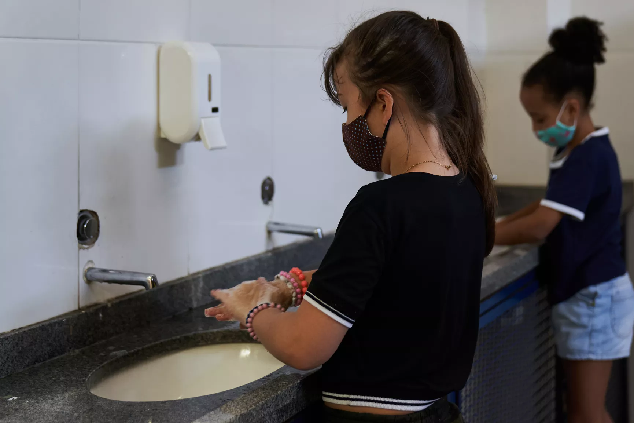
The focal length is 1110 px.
distance camera the gold chain necklace
Measure in metres. A rough figure will do.
Roughly 1.6 meters
Is it the teal surgical face mask seen at (557, 132) or the brown polka dot face mask seen at (364, 143) that's closer to the camera?
The brown polka dot face mask
Estimate depth: the wall-mounted soap dispenser. Measure in metres. A rough figure will do.
Roughly 1.9 meters
I'd like the distance from the camera to the white striped sleeve cuff seen at (328, 309). Measure in metres. A rough figure will do.
Roughly 1.5 meters
How long is the wall-mounted soap dispenser please? Measure in metres. A rough figure will do.
Roughly 0.2 meters
